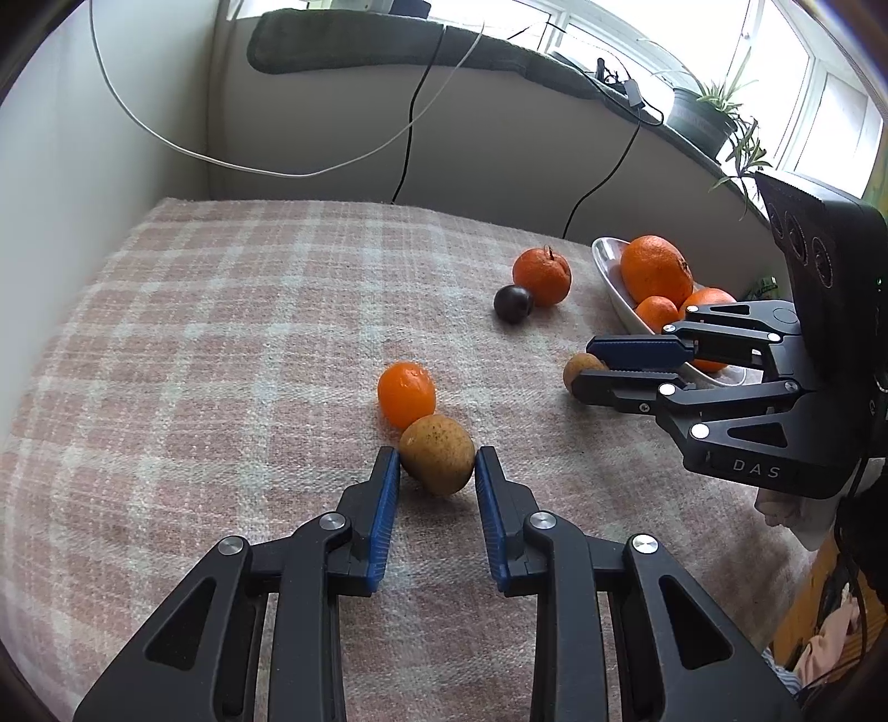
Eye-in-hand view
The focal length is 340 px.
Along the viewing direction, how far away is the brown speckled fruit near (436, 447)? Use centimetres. 11.4 cm.
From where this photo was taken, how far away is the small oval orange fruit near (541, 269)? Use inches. 8.2 in.
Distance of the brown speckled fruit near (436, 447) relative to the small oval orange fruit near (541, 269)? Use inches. 5.8 in.
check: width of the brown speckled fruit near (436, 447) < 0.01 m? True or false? False.
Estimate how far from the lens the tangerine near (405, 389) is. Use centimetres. 13.6 cm.
